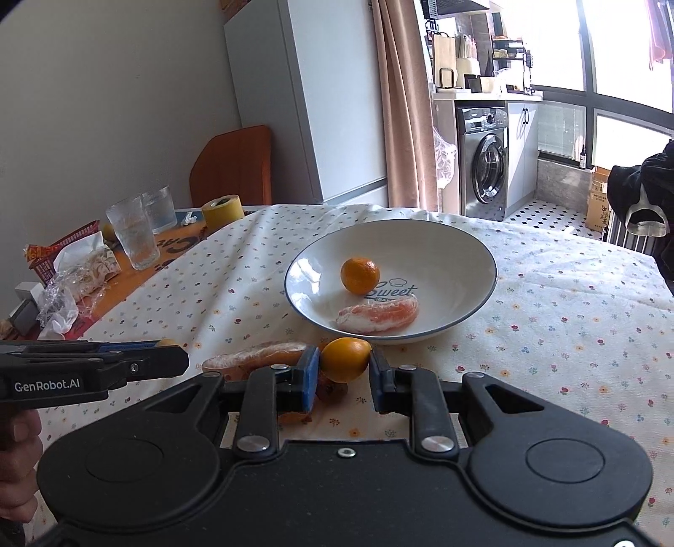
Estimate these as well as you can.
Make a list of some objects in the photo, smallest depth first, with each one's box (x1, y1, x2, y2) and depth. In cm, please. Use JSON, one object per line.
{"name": "white bowl", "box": [285, 219, 497, 345], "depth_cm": 31.9}
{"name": "clear drinking glass", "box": [106, 196, 160, 271], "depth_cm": 43.6}
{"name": "yellow tape roll", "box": [201, 195, 244, 232], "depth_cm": 54.8}
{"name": "clear drinking glass", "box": [142, 186, 177, 234], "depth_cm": 61.9}
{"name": "orange chair", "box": [189, 125, 272, 207], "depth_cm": 111.9}
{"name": "pink curtain", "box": [372, 0, 439, 211], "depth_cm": 121.4}
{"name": "black washing machine", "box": [457, 107, 508, 221], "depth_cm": 151.7}
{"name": "cardboard box", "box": [586, 167, 610, 232], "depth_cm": 169.5}

